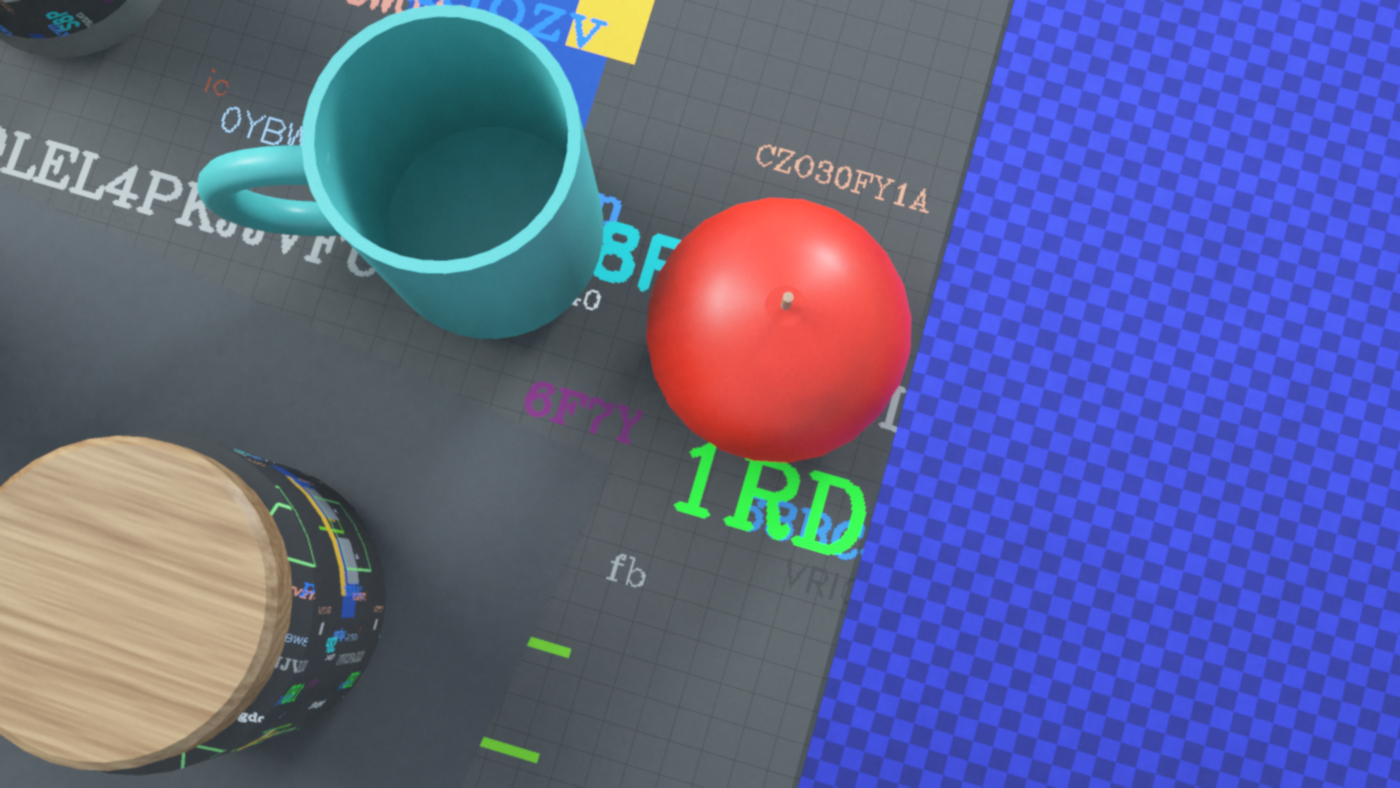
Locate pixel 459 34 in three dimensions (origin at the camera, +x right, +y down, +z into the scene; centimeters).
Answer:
(-6.1, -9.1, 35.6)

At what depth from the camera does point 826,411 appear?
0.361 m

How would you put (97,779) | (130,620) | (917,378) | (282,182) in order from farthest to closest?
1. (917,378)
2. (97,779)
3. (282,182)
4. (130,620)

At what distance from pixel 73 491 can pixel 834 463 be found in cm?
20.7

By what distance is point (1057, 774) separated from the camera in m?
1.297

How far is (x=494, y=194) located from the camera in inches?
16.64

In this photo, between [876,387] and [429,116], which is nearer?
[876,387]

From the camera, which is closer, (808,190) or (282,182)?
(282,182)

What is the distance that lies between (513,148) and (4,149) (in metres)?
0.156

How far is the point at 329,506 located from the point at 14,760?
0.412 feet

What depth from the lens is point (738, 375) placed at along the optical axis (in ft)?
1.169

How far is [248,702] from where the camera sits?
31.4 centimetres

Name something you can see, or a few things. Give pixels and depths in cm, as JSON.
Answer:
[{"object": "jar", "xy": [176, 602], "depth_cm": 30.8}]

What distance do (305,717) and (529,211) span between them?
0.158 metres

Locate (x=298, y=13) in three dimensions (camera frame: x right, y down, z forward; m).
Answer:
(-0.124, -0.118, 0.435)

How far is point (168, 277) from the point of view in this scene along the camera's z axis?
423mm

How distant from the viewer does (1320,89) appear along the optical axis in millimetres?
1393

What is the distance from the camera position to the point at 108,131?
1.409 feet
